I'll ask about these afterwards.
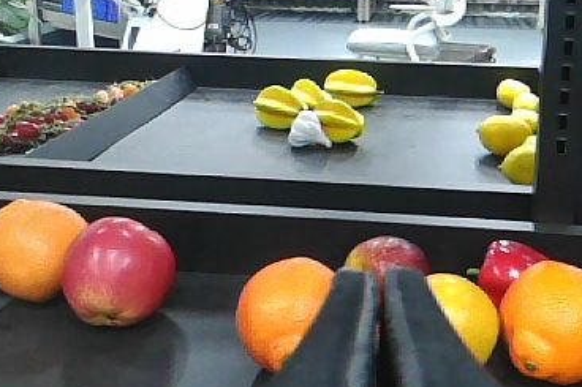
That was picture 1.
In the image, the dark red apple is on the left.
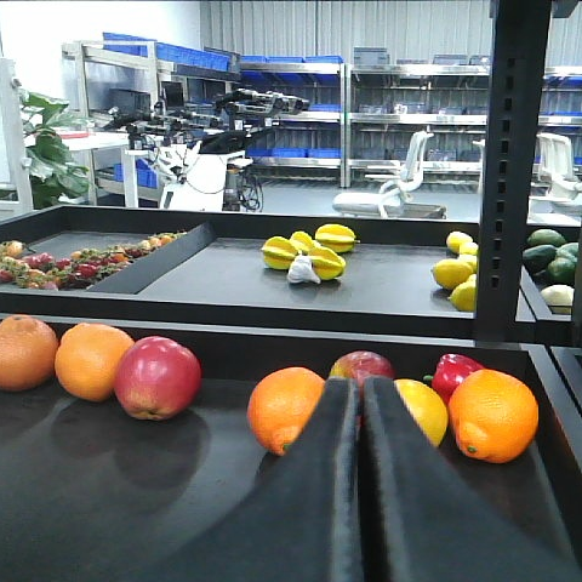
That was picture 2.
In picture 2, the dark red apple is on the left.
